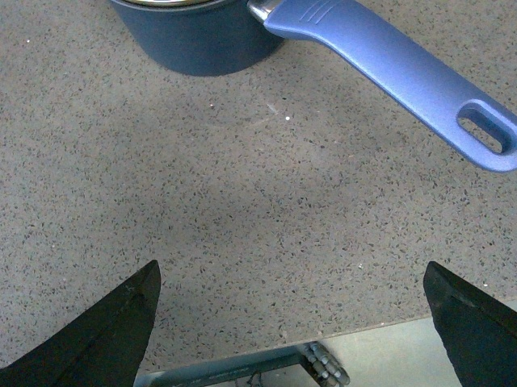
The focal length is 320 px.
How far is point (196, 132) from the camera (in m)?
0.27
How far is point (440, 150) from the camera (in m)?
0.25
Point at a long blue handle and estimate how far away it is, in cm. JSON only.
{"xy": [418, 81], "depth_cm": 16.1}
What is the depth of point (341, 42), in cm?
17.4
